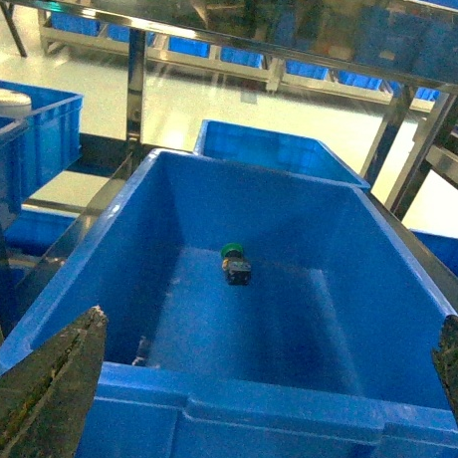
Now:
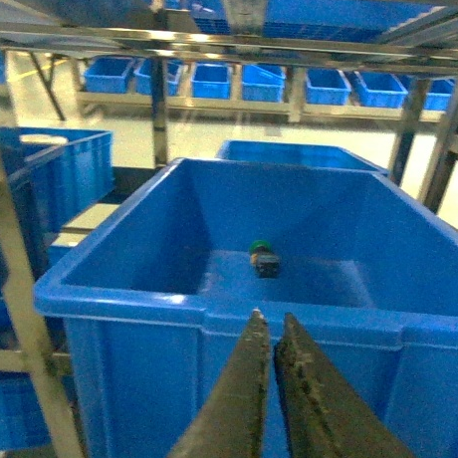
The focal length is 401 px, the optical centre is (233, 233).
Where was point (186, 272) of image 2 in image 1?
[154, 271]
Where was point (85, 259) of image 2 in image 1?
[56, 308]
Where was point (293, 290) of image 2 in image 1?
[261, 300]
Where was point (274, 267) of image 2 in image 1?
[245, 275]
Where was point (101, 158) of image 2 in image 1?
[68, 125]
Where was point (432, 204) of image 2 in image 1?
[402, 207]
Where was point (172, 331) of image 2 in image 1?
[150, 407]
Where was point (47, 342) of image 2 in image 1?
hidden
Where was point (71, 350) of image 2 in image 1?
hidden
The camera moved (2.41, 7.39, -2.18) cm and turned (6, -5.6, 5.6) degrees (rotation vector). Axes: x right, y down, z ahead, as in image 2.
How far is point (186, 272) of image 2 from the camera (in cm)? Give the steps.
In image 1: (154, 271)
Lens distortion: small
With the camera's turn undone = (154, 271) rotated by (-6, 5.6, -5.6) degrees = (199, 319)
Parallax in y = 319 − 272 = 47 px
Pixels from centre = 319 − 233 = 86 px
Depth = (focal length × move down − pixels from centre × move ahead) / parallax = (401 × 7.39 − 86 × (-2.18)) / 47 = (2963.39 − (-187.48)) / 47 = 3150.87 / 47 = 67.0 cm
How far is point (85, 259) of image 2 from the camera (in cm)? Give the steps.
In image 1: (56, 308)
Lens distortion: small
With the camera's turn undone = (56, 308) rotated by (-6, 5.6, -5.6) degrees = (107, 364)
Parallax in y = 364 − 259 = 105 px
Pixels from centre = 364 − 233 = 131 px
Depth = (focal length × move down − pixels from centre × move ahead) / parallax = (401 × 7.39 − 131 × (-2.18)) / 105 = (2963.39 − (-285.58)) / 105 = 3248.97 / 105 = 30.9 cm
